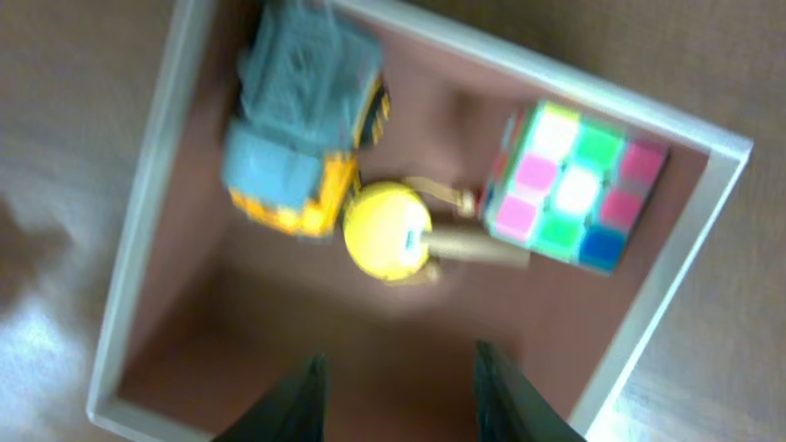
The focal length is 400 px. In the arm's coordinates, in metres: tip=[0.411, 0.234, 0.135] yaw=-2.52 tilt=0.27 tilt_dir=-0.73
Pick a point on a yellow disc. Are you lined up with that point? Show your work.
Yellow disc: at (386, 216)
Spot straight below the gripper: (405, 244)
Error right in the picture ≈ -0.011 m
Error up in the picture ≈ 0.015 m
Picture right, in the arm's axes = (cos(yaw), sin(yaw)) = (cos(-2.52), sin(-2.52)) = (-0.813, -0.582)
Picture up, in the arm's axes = (-sin(yaw), cos(yaw)) = (0.582, -0.813)
Move = error right × picture right + error up × picture up = -0.011 × (-0.813, -0.582) + 0.015 × (0.582, -0.813) = (0.018, -0.006) m
Target = tip + move = (0.411, 0.234) + (0.018, -0.006) = (0.429, 0.228) m
Length of the move = √(0.018² + (-0.006)²) = 0.019 m
Lined up (within 0.02 m)? 0.019 < 0.02, so yes
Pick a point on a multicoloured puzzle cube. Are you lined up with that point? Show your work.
Multicoloured puzzle cube: at (577, 171)
Spot straight below the gripper: (405, 244)
Error right in the picture ≈ 0.072 m
Error up in the picture ≈ 0.043 m
Picture right, in the arm's axes = (cos(yaw), sin(yaw)) = (cos(-2.52), sin(-2.52)) = (-0.813, -0.582)
Picture up, in the arm's axes = (-sin(yaw), cos(yaw)) = (0.582, -0.813)
Move = error right × picture right + error up × picture up = 0.072 × (-0.813, -0.582) + 0.043 × (0.582, -0.813) = (-0.034, -0.077) m
Target = tip + move = (0.411, 0.234) + (-0.034, -0.077) = (0.377, 0.157) m
Length of the move = √((-0.034)² + (-0.077)²) = 0.084 m
Lined up (within 0.02 m)? 0.084 ≥ 0.02, so no
